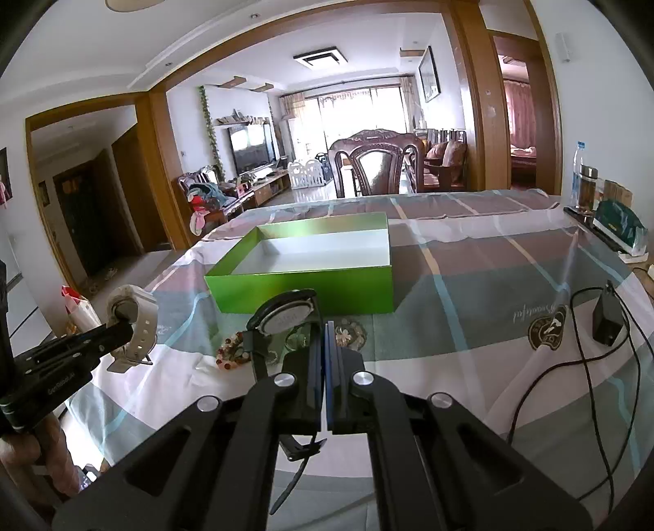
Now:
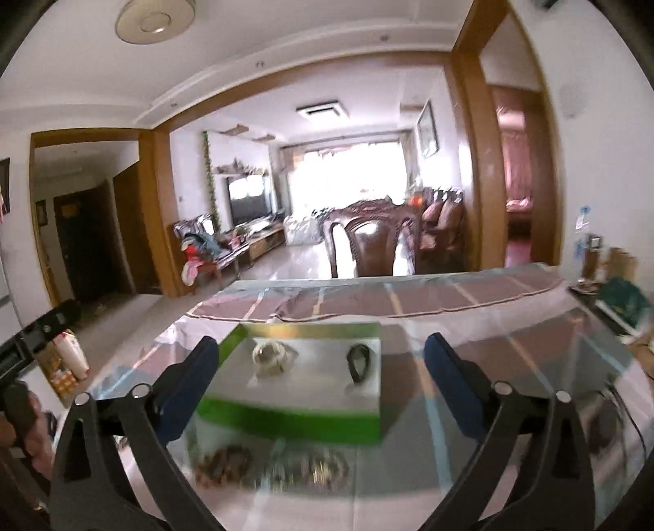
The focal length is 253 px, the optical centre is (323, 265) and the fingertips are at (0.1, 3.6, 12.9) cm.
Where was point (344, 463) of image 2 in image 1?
[361, 329]
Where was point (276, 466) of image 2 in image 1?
[297, 336]
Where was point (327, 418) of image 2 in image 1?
[343, 279]
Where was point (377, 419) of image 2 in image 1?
[389, 284]
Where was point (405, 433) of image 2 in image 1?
[416, 300]
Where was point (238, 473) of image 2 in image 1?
[259, 349]
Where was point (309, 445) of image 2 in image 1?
[327, 318]
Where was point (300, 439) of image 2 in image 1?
[319, 315]
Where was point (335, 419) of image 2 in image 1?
[351, 280]
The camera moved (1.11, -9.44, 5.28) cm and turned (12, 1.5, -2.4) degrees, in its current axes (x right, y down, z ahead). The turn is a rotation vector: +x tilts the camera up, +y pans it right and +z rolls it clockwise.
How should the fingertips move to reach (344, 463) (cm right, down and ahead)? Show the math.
Same point in image 1: (361, 329)
Lens distortion: too large to triangulate
Depth by eye ≈ 23.4 cm
Right of the camera ≈ 2.4 cm
Down from the camera ≈ 23.9 cm
Offset = (right, down, depth) - fingertips = (2.4, 23.9, 23.4) - (0.1, 3.6, 12.9) = (2.3, 20.3, 10.5) cm
Is that point where the fingertips would close? no
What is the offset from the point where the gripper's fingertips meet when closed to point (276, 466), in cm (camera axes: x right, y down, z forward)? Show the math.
Same point in image 1: (297, 336)
Lens distortion: too large to triangulate
Depth by eye ≈ 23.5 cm
Right of the camera ≈ -6.0 cm
Down from the camera ≈ 25.0 cm
Offset = (right, down, depth) - fingertips = (-6.0, 25.0, 23.5) - (0.1, 3.6, 12.9) = (-6.1, 21.4, 10.6) cm
Is that point where the fingertips would close? no
